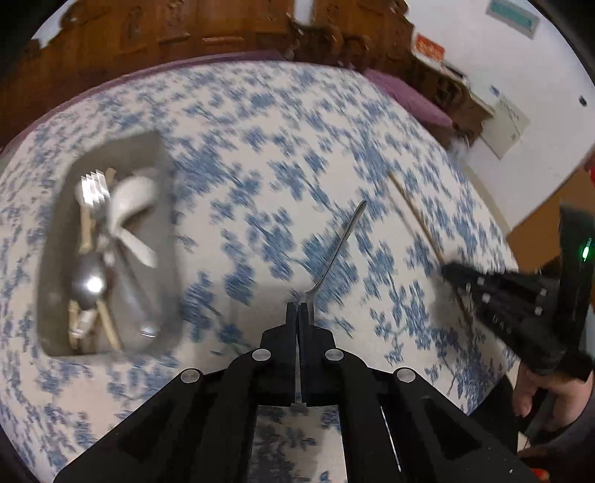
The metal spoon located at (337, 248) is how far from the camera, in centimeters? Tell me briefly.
The depth is 21.1 cm.
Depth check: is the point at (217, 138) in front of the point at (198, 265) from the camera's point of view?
No.
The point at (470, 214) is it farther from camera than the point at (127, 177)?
Yes.
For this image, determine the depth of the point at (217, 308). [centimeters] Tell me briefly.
Looks like 16.5 cm.
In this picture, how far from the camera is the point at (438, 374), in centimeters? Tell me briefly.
About 16.7 cm.
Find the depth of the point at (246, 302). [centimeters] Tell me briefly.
Close to 17.2 cm.
